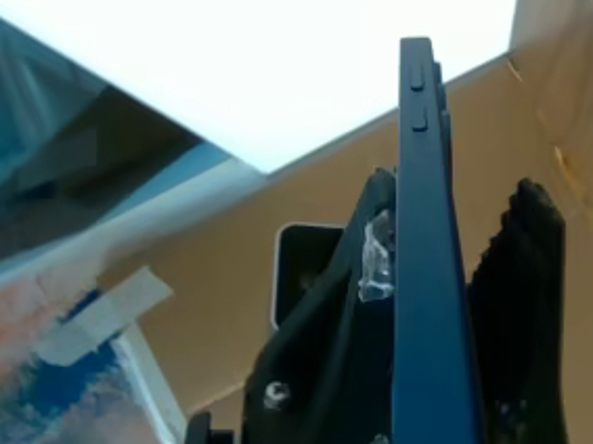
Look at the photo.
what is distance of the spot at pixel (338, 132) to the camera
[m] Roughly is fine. 0.88
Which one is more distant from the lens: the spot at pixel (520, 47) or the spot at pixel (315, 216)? spot at pixel (315, 216)
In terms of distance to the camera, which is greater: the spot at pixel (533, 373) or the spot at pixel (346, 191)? spot at pixel (346, 191)
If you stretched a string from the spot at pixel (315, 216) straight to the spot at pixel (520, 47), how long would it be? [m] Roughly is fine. 0.33
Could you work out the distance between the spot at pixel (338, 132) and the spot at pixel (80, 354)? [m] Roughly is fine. 0.43
